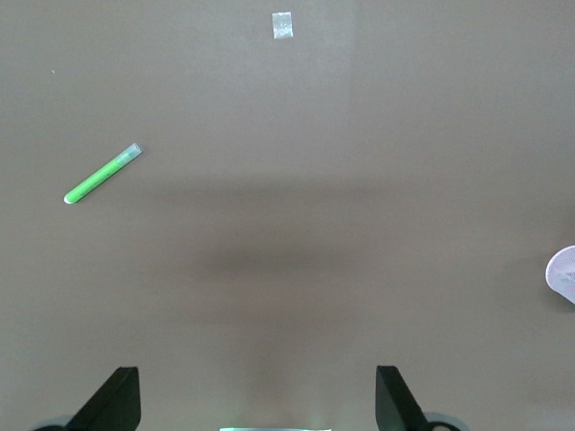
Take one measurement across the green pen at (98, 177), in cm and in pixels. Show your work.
True span ≈ 13.5 cm
Opposite edges: (65, 202), (139, 147)
Span in the image = √((139 - 65)² + (202 - 147)²) = 92 px
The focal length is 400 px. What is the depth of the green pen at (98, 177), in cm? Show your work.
Depth = focal length × true span / span in the image = 400 × 13.5 / 92 = 58.7 cm
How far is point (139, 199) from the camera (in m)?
0.57
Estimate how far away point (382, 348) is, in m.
0.65
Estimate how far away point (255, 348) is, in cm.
65.2
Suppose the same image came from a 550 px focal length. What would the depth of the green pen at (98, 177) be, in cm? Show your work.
Depth = focal length × true span / span in the image = 550 × 13.5 / 92 = 80.7 cm
